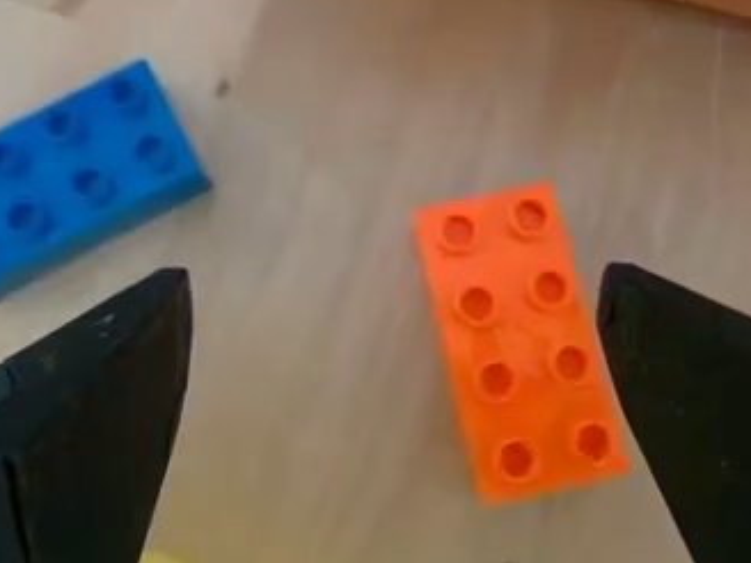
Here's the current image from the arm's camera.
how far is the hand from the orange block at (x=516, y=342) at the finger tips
2 inches

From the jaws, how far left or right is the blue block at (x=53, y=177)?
left by 3 inches

